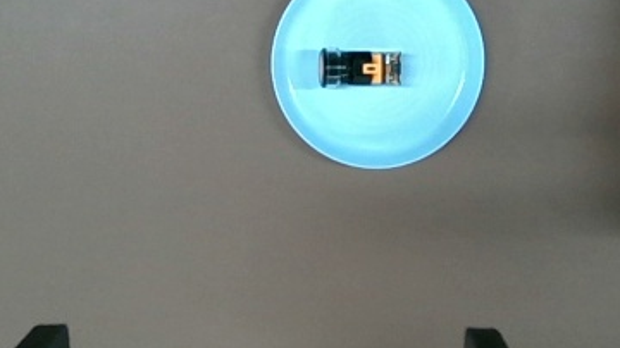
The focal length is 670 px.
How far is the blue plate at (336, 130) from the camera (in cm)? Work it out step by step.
True size ≈ 18.7 cm
Opposite edges: (271, 62), (484, 62)
Size in pixels = 484 - 271 = 213 px
Distance from the camera = focal length · true size / size in pixels = 670 · 18.7 / 213 = 58.8 cm
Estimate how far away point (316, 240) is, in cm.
61.7
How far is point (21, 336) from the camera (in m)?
0.627
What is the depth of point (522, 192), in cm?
61.2
